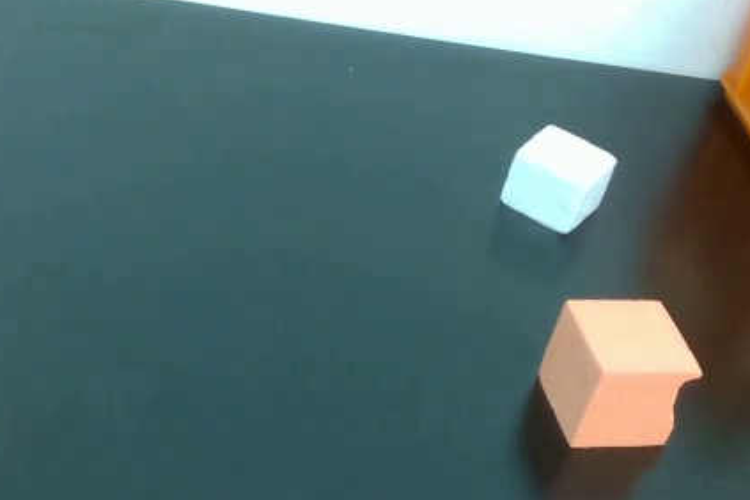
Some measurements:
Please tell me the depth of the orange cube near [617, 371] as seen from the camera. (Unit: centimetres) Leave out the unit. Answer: 35.5
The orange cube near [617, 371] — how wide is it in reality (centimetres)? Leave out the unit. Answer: 5.9
